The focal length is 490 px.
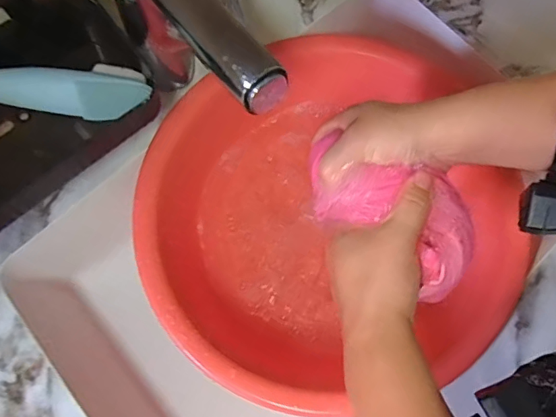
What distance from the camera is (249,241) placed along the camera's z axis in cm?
53.1

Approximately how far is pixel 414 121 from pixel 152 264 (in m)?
0.259

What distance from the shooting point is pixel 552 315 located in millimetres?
430

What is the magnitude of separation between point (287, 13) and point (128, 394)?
42.4 cm

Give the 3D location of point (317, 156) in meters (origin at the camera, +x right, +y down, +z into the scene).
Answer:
(0.031, -0.041, 0.383)

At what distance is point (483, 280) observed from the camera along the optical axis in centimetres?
44.3

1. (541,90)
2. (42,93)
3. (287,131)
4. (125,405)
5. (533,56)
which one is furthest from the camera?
(533,56)

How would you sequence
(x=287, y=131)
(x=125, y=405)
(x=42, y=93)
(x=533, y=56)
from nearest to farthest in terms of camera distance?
(x=42, y=93), (x=125, y=405), (x=287, y=131), (x=533, y=56)

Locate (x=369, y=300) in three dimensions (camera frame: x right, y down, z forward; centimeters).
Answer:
(5.5, 5.6, 29.5)

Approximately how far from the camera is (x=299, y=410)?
406 mm

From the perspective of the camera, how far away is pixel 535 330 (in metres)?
0.427

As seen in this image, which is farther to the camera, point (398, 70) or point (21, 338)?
point (398, 70)

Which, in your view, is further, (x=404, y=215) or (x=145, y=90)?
(x=145, y=90)

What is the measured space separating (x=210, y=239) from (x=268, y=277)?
7.5 cm

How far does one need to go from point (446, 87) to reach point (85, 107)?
0.355m

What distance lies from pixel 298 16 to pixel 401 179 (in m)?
0.267

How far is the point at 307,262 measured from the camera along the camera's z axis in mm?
522

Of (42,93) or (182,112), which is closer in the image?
(42,93)

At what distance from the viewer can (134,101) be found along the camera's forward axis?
410 mm

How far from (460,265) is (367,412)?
0.122m

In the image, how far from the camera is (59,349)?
449 millimetres

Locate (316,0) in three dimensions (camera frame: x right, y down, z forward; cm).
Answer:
(4.2, -22.5, 52.5)

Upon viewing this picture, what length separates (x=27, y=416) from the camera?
16.26 inches
